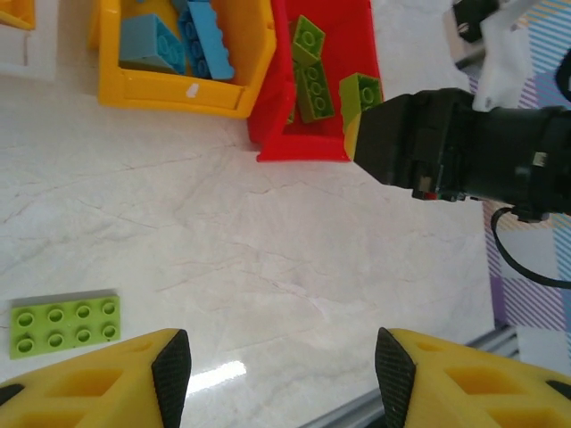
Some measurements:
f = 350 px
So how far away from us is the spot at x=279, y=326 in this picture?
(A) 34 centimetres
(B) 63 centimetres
A
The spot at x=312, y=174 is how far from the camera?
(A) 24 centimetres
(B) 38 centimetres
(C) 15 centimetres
B
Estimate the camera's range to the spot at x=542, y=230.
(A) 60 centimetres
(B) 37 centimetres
A
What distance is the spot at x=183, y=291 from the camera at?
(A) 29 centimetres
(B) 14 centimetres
A
